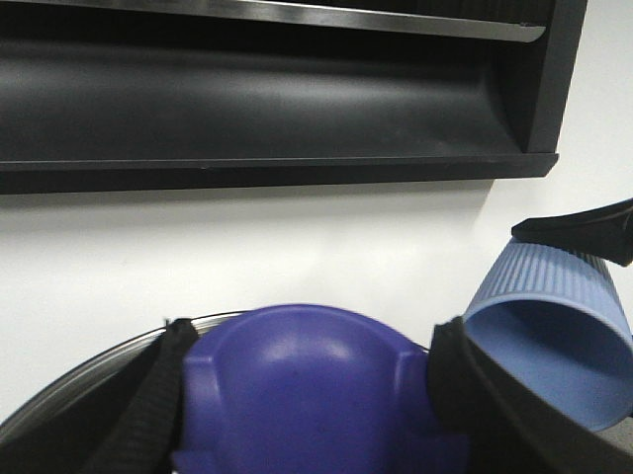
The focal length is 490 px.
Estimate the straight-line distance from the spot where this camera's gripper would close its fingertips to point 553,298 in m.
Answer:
0.136

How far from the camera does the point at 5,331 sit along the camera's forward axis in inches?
15.37

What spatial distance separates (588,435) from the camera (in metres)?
0.071

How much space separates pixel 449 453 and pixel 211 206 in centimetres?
35.3

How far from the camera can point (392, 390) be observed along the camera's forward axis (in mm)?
109

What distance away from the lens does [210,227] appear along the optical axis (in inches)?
16.89

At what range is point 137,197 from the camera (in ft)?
1.322

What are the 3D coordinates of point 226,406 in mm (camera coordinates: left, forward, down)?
(18, 99, 38)

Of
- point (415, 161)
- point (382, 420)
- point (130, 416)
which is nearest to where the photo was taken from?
point (130, 416)

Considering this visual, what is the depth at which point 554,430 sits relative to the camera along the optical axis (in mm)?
72

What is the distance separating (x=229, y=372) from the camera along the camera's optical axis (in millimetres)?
104

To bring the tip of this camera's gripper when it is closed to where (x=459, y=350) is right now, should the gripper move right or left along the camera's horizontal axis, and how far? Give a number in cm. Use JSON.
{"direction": "right", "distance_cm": 2.8}

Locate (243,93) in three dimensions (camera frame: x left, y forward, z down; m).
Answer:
(0.057, 0.377, -0.096)

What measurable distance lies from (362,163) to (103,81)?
198mm

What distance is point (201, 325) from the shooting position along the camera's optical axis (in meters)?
0.175

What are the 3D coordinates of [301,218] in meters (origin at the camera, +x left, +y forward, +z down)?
(0.015, 0.457, 0.001)

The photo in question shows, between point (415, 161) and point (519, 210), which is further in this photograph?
point (519, 210)

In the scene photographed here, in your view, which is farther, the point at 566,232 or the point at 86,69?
the point at 86,69

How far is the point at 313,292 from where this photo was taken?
1.566 ft

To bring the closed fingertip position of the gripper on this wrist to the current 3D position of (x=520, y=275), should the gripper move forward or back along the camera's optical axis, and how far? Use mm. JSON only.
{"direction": "forward", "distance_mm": 115}

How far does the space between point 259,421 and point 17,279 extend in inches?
14.10

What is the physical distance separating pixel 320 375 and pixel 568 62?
417 millimetres

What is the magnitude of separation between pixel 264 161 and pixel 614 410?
0.255 m

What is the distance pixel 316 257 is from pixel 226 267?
0.087 meters

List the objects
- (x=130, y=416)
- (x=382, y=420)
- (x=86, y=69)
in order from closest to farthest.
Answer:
(x=130, y=416) < (x=382, y=420) < (x=86, y=69)

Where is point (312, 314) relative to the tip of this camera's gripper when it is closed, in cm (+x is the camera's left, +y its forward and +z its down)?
(0.1, 0.2, -0.9)

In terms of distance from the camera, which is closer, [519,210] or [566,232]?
[566,232]
